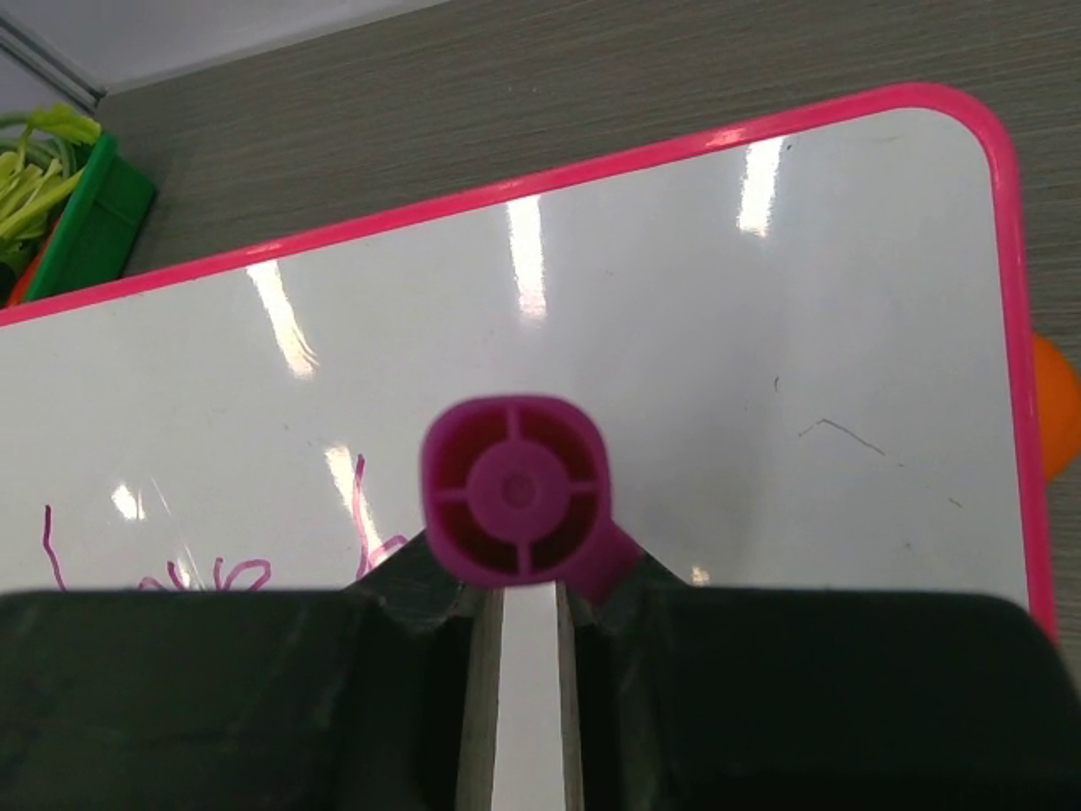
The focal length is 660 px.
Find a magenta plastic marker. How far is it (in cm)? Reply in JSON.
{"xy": [516, 489], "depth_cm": 6.6}
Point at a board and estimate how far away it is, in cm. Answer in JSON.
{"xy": [779, 303], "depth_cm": 17.6}
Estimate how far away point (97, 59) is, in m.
0.703
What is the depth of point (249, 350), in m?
0.216
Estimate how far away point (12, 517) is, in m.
0.254
